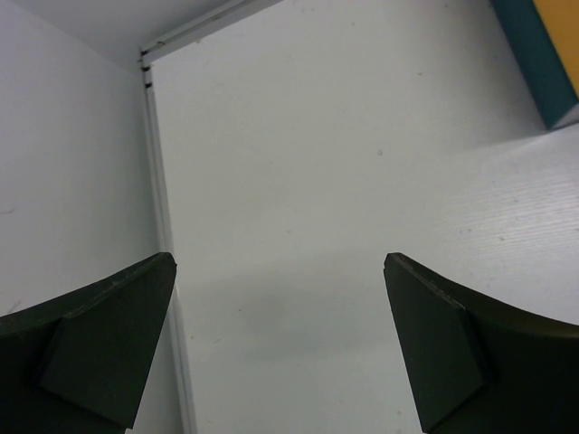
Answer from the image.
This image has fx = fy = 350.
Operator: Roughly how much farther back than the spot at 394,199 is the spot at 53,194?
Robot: Looks like 69 millimeters.
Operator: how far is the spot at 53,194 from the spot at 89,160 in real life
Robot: Estimated: 83 millimeters.
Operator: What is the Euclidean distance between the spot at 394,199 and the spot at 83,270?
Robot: About 418 millimeters.
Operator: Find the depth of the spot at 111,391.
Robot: It's roughly 99 millimeters from the lens.
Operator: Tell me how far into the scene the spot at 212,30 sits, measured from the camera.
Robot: It's about 508 millimeters away.
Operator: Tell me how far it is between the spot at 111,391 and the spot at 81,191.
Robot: ~482 millimeters
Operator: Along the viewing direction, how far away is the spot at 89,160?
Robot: About 523 millimeters from the camera.
